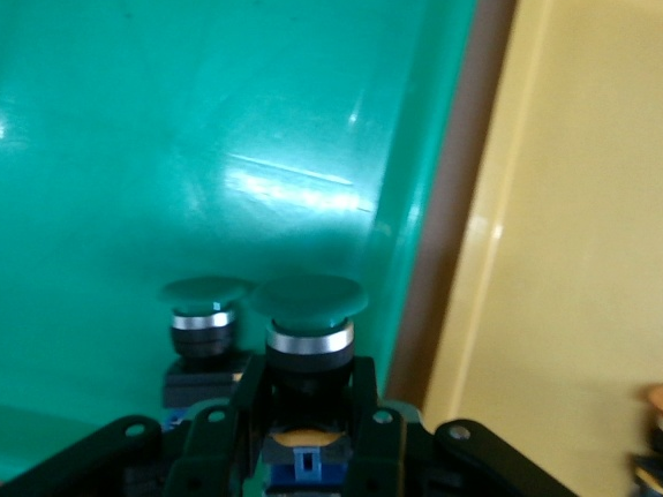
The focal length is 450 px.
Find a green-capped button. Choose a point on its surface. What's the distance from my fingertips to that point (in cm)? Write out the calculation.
Where the fingertips would meet: at (313, 384), depth ≈ 16.4 cm
Green-capped button: at (308, 303), depth ≈ 14.5 cm
Ahead = object depth − fingertip depth = 14.5 − 16.4 = -1.9 cm
Right of the fingertips ≈ 0.0 cm
Down from the fingertips ≈ -3.3 cm
Distance = √(ahead² + right² + down²) = √((-1.9)² + 0.0² + (-3.3)²) = 3.8 cm
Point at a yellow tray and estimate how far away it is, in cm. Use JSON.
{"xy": [579, 309], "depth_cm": 23.3}
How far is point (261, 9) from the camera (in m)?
0.23
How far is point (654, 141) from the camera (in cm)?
23.4
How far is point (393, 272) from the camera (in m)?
0.21
